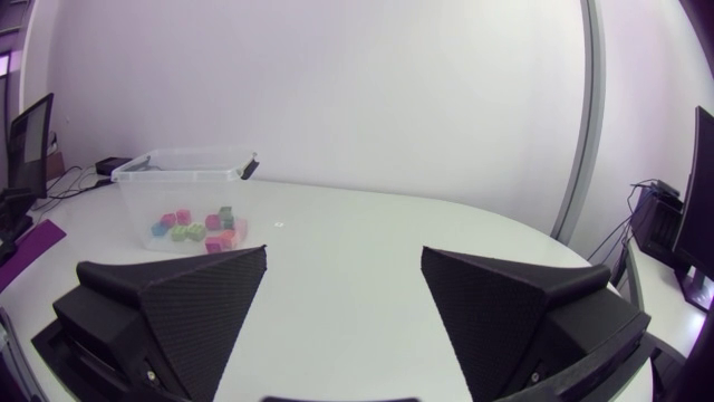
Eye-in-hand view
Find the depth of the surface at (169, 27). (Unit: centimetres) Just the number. 65.5
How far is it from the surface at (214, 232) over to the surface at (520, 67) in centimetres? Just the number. 92.6
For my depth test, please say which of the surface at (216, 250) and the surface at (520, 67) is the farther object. surface at (520, 67)
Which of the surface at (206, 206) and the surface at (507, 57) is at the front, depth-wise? surface at (206, 206)
